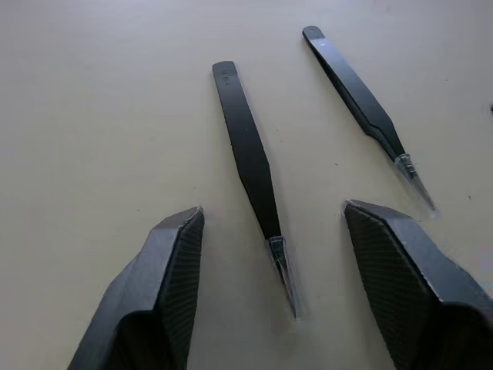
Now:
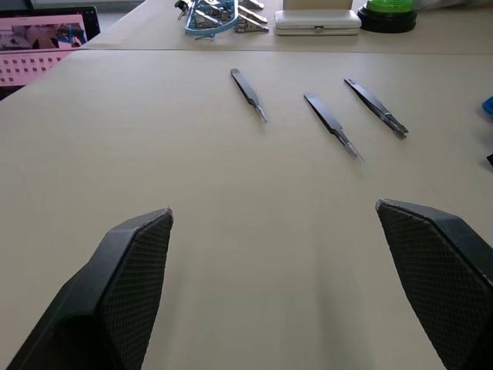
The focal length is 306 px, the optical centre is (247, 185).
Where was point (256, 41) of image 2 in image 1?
out of view
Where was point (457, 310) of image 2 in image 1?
on the gripper
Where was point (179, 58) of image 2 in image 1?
out of view
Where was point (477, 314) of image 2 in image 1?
on the gripper
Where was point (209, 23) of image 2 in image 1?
out of view
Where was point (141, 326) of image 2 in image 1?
on the gripper
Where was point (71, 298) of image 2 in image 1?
on the gripper
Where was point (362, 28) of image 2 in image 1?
out of view
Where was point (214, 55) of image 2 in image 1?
out of view
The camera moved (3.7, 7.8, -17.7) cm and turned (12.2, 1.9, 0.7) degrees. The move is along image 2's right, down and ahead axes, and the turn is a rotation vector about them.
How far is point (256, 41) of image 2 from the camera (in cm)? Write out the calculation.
Match in image 1: out of view, so can't triangulate
Estimated depth ≈ 43.2 cm
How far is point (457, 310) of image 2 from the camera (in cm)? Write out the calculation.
Match in image 1: it moves with the camera, so can't triangulate
Estimated depth ≈ 6.4 cm
